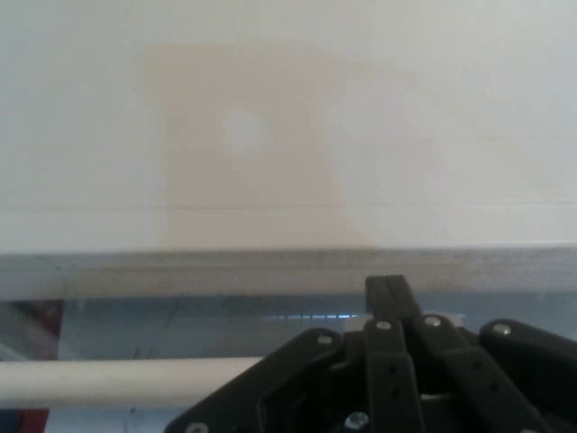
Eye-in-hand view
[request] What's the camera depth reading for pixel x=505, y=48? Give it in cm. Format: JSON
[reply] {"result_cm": 26.4}
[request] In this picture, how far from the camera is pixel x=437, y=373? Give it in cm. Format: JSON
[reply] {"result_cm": 12.0}
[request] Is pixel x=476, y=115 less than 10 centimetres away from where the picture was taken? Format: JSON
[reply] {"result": false}
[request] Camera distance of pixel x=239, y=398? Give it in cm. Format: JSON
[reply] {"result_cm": 11.0}
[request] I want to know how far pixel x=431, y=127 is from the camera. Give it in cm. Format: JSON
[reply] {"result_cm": 24.5}
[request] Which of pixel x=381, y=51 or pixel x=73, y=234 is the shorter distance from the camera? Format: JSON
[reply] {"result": "pixel x=73, y=234"}
